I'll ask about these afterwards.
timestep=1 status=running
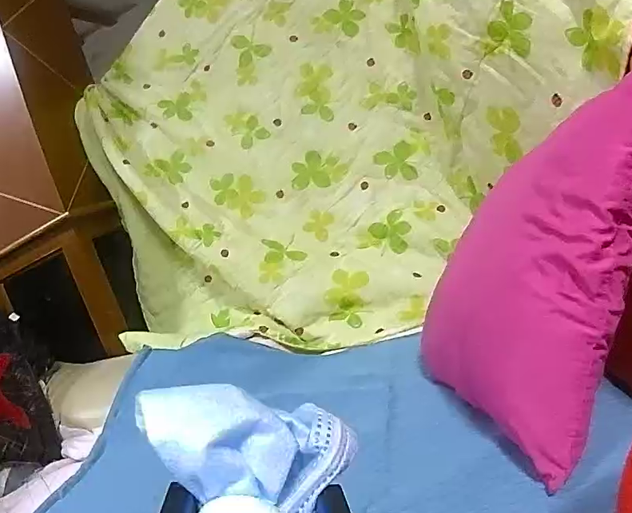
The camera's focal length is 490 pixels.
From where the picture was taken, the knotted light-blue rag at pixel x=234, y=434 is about 112 millimeters away.
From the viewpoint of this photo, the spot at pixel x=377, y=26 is 1050 millimeters away.
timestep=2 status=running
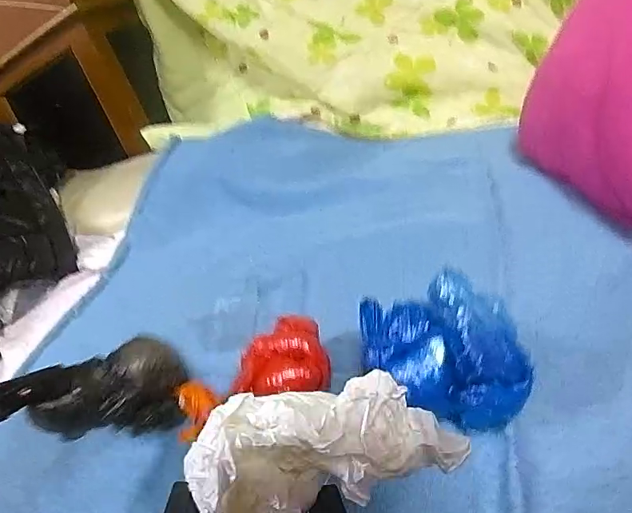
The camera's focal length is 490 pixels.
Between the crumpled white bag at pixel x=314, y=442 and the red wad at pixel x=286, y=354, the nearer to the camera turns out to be the crumpled white bag.
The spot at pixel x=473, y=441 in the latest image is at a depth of 244 millimeters.
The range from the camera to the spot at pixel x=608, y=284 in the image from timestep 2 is 319 millimeters.
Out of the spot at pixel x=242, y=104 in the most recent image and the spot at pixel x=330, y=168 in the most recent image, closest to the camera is the spot at pixel x=330, y=168 in the most recent image.
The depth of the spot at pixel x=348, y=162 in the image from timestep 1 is 1109 millimeters.
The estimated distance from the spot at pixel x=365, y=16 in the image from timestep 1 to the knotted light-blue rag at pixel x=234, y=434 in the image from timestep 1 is 1134 millimeters.
